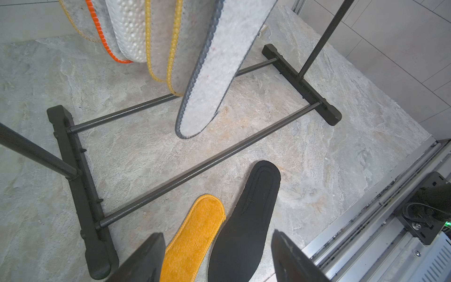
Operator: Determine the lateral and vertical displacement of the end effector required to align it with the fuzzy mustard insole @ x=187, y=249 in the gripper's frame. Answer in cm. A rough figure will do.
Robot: 5 centimetres to the left, 16 centimetres down
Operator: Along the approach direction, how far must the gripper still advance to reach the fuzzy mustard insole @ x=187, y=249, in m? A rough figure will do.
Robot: 0.09 metres
